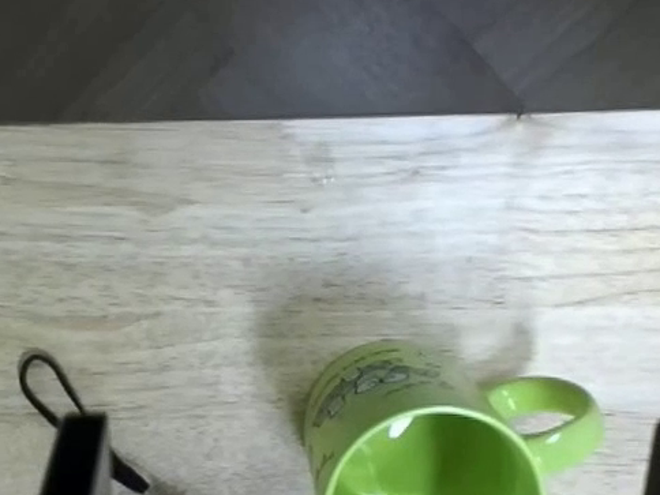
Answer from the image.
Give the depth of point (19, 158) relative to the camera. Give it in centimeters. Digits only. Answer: 43.7
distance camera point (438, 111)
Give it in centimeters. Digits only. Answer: 115.3
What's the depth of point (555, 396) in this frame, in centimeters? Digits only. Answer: 44.4
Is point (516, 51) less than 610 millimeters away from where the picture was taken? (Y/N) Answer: N
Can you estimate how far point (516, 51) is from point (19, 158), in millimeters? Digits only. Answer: 810
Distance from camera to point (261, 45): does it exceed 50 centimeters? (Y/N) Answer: Y
